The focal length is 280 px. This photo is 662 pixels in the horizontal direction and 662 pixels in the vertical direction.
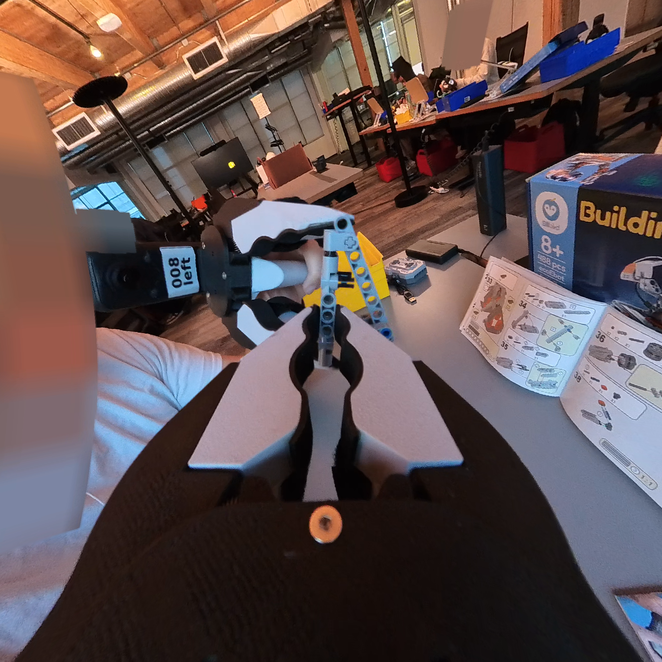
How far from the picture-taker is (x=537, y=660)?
0.04m

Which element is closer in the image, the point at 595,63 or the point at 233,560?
the point at 233,560

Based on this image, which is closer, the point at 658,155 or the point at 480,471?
the point at 480,471

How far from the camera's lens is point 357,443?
0.232 ft

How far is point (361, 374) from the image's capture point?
0.09m

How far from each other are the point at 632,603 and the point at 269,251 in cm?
36.5

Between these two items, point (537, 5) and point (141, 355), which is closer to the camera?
point (141, 355)

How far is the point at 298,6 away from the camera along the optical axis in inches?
190.19

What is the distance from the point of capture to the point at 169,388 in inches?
16.18

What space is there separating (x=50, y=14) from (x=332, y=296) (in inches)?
239.82

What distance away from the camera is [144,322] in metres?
2.51

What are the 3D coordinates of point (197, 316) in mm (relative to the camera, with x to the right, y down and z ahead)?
(-1557, -170, 3229)

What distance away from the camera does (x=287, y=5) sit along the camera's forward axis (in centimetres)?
479.6

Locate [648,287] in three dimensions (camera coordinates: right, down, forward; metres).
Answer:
(0.256, -0.035, 0.223)

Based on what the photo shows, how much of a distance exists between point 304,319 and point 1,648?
0.37 m

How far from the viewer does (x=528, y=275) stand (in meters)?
0.35

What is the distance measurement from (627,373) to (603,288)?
3.16 inches

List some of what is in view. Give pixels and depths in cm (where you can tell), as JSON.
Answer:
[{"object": "blue kit box", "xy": [605, 229], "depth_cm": 23.7}, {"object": "yellow bin", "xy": [350, 299]}, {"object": "open instruction booklet", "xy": [558, 343], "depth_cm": 30.4}]
